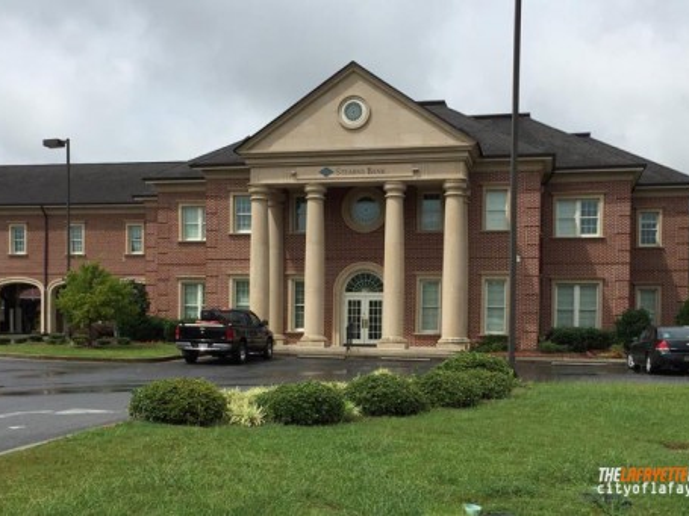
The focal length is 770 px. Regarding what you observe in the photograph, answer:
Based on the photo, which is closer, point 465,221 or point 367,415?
point 367,415

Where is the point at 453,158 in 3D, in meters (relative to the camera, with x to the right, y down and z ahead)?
(4.24, -3.89, 29.83)

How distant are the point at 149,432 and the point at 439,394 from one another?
4678 mm

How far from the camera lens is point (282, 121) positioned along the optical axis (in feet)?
102

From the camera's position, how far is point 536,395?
1317 cm

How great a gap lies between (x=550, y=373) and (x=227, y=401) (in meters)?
13.9

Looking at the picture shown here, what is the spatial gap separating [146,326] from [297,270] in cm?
734

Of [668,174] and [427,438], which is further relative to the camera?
[668,174]

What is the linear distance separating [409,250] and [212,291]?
29.9ft

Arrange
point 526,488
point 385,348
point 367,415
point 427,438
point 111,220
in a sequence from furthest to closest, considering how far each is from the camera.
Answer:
point 111,220 → point 385,348 → point 367,415 → point 427,438 → point 526,488

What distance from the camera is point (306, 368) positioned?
2377 centimetres

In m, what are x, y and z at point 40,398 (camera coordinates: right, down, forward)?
(-5.97, 2.76, 14.97)

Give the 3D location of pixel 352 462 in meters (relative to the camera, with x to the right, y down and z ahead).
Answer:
(0.07, 1.97, 7.37)

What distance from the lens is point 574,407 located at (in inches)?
448

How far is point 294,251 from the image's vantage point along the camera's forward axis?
3364 centimetres

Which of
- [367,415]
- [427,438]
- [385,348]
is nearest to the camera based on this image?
[427,438]

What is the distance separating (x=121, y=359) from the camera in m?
25.9

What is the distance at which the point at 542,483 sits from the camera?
6.55 meters

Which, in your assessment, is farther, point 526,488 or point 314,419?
point 314,419

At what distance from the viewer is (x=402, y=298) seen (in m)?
30.5

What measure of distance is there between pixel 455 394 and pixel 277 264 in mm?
21267

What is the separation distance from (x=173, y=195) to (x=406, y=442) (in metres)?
29.8

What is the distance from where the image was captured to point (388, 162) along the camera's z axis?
99.7ft
